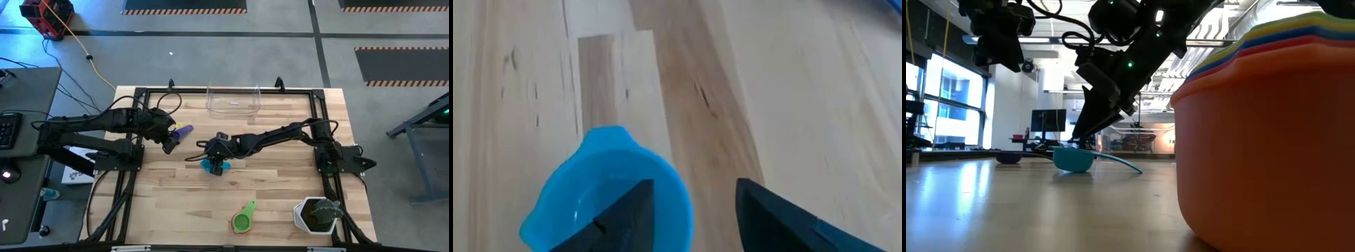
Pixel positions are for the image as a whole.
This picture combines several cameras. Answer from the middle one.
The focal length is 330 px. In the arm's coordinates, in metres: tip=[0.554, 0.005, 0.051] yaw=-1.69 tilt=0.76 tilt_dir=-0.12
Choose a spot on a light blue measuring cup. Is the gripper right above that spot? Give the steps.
Light blue measuring cup: pixel (598, 172)
Where the gripper would land: (693, 203)
Error right in the picture ≈ -0.039 m
Error up in the picture ≈ 0.014 m
Picture right, in the arm's axes = (cos(yaw), sin(yaw)) = (cos(-1.69), sin(-1.69)) = (-0.119, -0.993)
Picture up, in the arm's axes = (-sin(yaw), cos(yaw)) = (0.993, -0.119)
Move = error right × picture right + error up × picture up = -0.039 × (-0.119, -0.993) + 0.014 × (0.993, -0.119) = (0.019, 0.037) m
Target = tip + move = (0.554, 0.005) + (0.019, 0.037) = (0.573, 0.042) m
Distance to move = √(0.019² + 0.037²) = 0.042 m
Lined up (within 0.02 m)? 0.042 ≥ 0.02, so no
